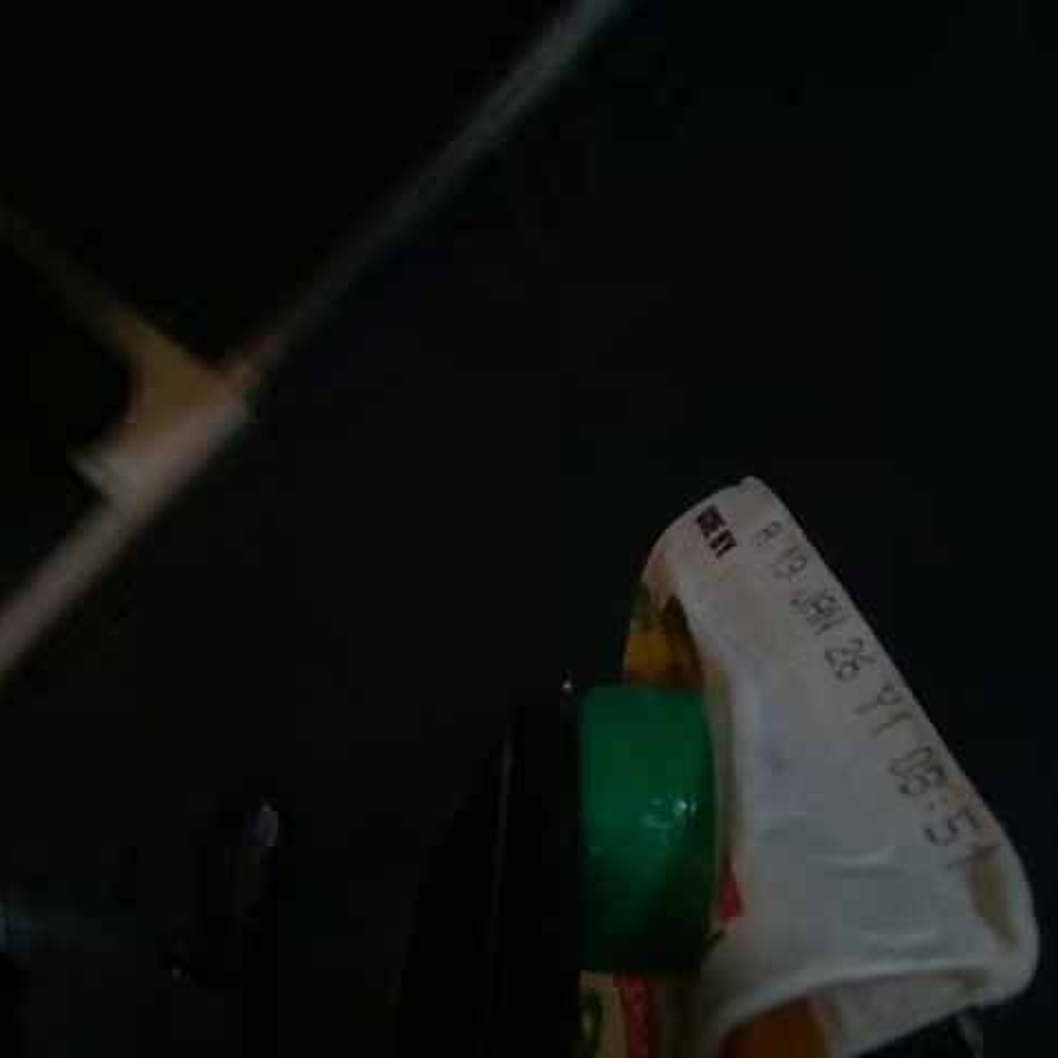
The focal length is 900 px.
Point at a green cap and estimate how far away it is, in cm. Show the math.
Location: (644, 737)
Edges: (648, 688), (648, 973)
Size in pixels = 973 - 688 = 285 px
Actual size ~ 2.8 cm
Depth = focal length * actual size / size in pixels = 900 * 2.8 / 285 = 8.8 cm
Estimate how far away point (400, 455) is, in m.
0.674
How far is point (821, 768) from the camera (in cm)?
8.0
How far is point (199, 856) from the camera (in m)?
0.642
